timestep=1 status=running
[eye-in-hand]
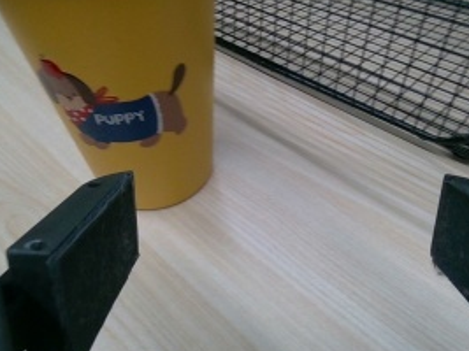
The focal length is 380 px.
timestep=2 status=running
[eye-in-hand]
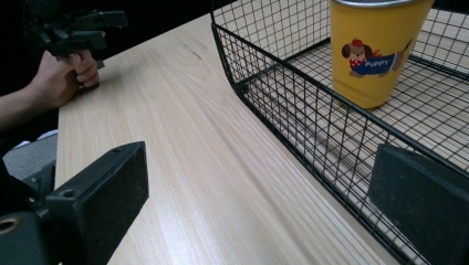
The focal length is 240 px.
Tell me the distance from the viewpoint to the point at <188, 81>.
39.6 cm
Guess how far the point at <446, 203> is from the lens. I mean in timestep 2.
6.2 cm
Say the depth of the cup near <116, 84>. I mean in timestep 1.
13.0 cm
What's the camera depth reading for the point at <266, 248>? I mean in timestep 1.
16.9 cm
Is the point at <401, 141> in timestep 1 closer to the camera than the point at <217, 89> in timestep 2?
yes
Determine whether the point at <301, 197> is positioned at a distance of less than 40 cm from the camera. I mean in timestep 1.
yes
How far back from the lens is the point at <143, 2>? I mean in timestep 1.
11.2 cm
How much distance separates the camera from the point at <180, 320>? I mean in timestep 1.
14.8 cm
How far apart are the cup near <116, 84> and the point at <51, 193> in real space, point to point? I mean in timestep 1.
9.4 cm
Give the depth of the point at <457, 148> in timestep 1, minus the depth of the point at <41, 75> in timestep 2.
-18.5 cm
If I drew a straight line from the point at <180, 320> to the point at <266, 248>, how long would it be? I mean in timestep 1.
4.7 cm
